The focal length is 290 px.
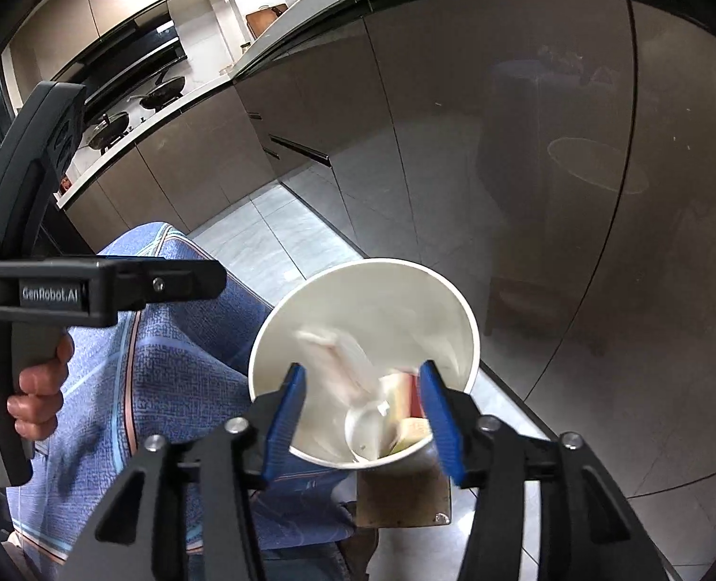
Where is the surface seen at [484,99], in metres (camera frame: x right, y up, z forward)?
(0.125, 0.193, 0.227)

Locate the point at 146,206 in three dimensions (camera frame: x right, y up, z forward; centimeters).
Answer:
(-123.3, 49.6, 131.7)

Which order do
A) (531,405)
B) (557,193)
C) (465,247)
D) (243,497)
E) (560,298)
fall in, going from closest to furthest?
(243,497), (557,193), (560,298), (465,247), (531,405)

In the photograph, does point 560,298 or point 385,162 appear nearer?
point 560,298

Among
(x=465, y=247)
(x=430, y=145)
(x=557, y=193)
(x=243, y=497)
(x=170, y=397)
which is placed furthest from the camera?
(x=465, y=247)

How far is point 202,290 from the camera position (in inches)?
4.75

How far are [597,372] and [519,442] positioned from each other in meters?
0.34

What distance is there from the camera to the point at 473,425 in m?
0.07

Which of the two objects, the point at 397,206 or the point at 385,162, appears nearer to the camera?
the point at 385,162

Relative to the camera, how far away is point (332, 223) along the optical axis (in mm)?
1104

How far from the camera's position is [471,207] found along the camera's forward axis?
0.36 meters

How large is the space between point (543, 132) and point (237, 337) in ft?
1.17

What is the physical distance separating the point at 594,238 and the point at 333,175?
698 millimetres

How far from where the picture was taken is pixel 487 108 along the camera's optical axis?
232 millimetres

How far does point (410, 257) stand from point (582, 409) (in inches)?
18.62

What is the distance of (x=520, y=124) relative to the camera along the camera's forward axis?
0.690 feet

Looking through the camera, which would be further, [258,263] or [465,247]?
[258,263]

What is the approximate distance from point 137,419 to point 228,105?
1681 millimetres

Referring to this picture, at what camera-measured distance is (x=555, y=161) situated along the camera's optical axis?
0.20 meters

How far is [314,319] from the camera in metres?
0.31

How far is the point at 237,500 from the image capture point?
0.05 metres

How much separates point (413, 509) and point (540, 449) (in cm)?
35.3

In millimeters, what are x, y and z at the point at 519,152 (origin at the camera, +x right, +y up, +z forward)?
(159, 138, 234)
